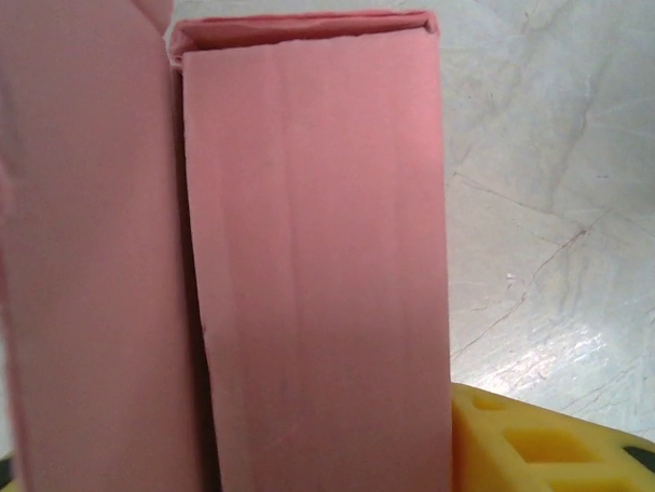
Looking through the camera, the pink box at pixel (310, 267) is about 0.066 metres away.
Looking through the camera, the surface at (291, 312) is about 0.067 metres away.
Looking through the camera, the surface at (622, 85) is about 0.167 metres away.
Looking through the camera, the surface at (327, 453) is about 0.069 metres away.
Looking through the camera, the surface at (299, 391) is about 0.068 metres away.
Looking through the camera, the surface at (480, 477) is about 0.065 metres away.
